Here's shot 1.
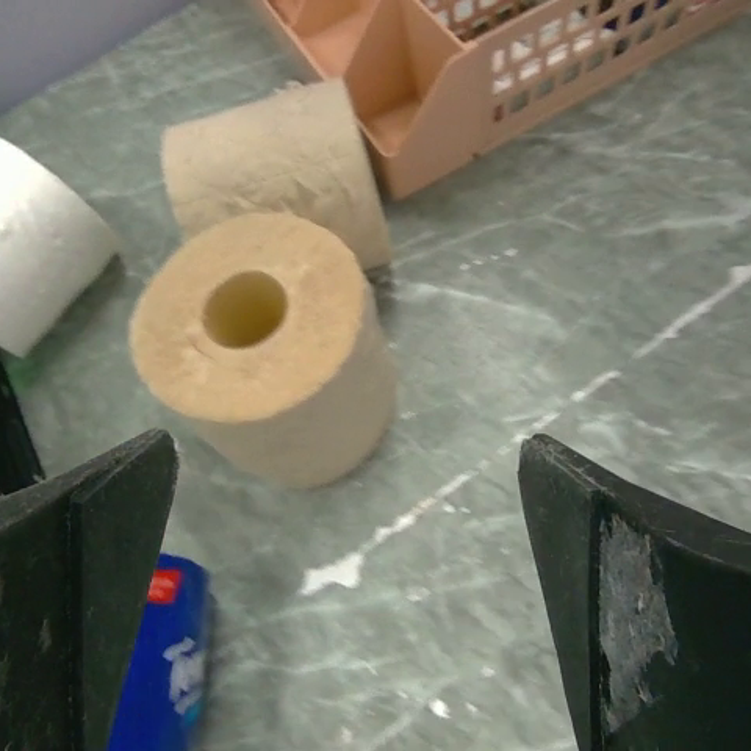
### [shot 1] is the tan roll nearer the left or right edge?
Left

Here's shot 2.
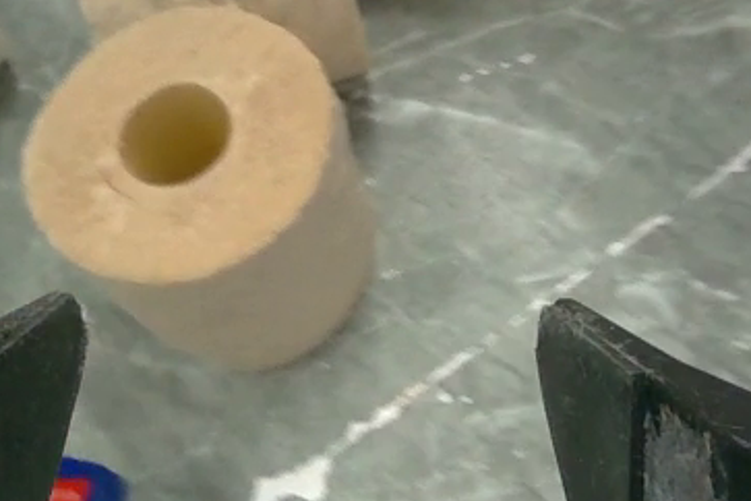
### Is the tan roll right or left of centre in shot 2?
Left

